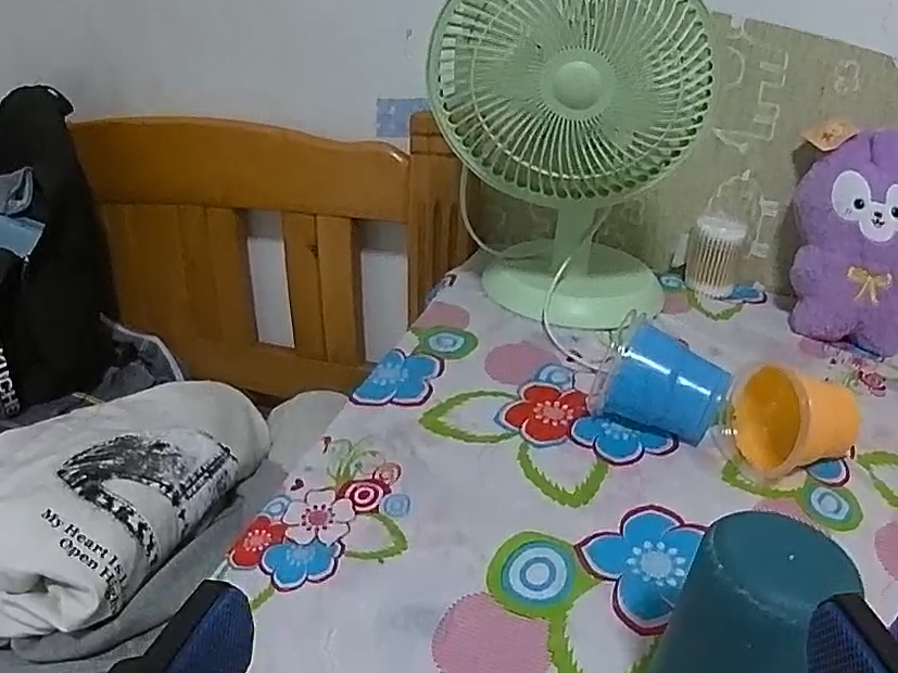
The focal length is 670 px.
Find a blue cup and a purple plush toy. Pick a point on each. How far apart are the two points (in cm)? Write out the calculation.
Blue cup: pixel (655, 380), depth: about 42.3 cm
Purple plush toy: pixel (859, 204), depth: about 55.2 cm
Difference in the image plane: about 28.6 cm
Depth difference = 55.2 - 42.3 = 12.9 cm
Distance = sqrt(difference in the image plane^2 + depth difference^2) = sqrt(28.6^2 + 12.9^2) = 31.4 cm
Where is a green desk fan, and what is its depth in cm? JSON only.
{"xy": [570, 56], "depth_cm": 41.6}
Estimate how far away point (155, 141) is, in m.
0.703
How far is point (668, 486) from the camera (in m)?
0.408
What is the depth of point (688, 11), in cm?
40.8
